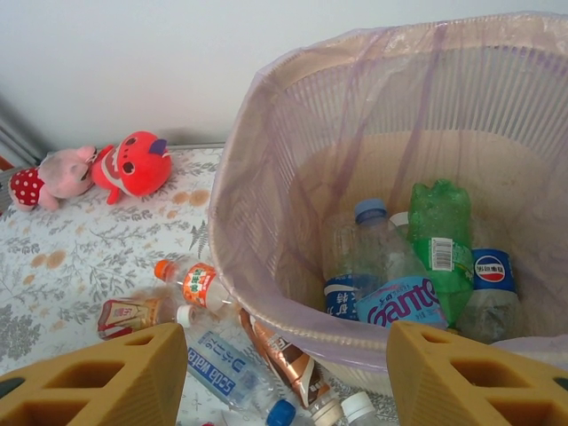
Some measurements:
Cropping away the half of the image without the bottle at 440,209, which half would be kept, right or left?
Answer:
Right
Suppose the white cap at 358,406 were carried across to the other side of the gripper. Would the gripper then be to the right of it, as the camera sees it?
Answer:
Yes
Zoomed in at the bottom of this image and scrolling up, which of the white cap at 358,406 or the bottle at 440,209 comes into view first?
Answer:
The white cap
